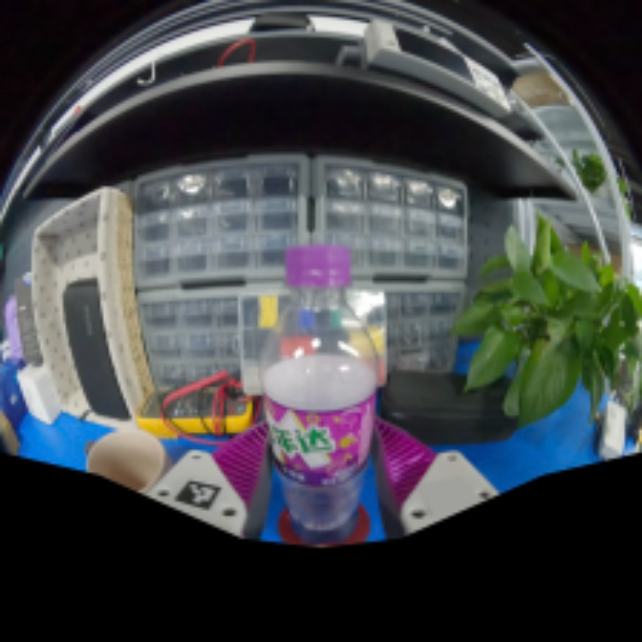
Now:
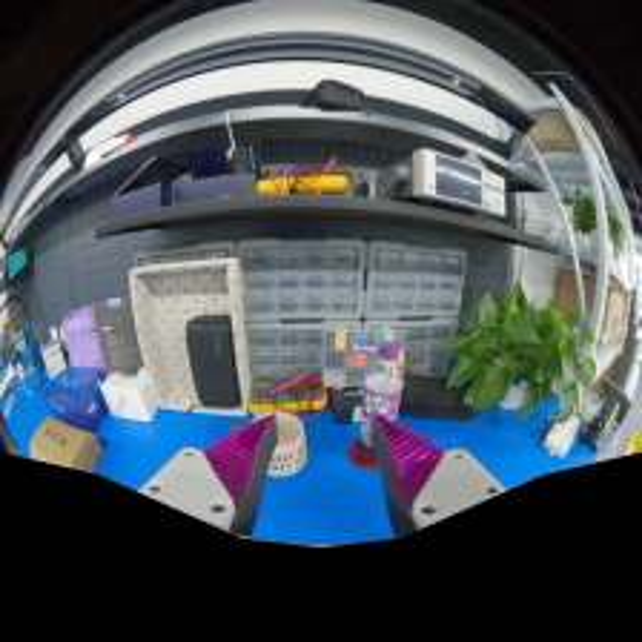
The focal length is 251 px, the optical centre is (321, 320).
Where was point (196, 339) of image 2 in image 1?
[71, 312]
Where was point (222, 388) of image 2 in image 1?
[105, 387]
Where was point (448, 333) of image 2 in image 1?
[453, 305]
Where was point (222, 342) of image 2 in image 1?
[91, 313]
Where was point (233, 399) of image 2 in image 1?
[119, 406]
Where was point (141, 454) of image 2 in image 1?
out of view
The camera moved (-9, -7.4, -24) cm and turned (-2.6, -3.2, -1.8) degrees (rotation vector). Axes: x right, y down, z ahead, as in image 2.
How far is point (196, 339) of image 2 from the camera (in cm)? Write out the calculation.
Same point in image 1: (71, 312)
Lens distortion: too large to triangulate
Depth by eye: about 46.4 cm
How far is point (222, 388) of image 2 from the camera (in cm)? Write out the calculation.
Same point in image 1: (105, 387)
Lens distortion: too large to triangulate
Depth by eye: about 51.1 cm
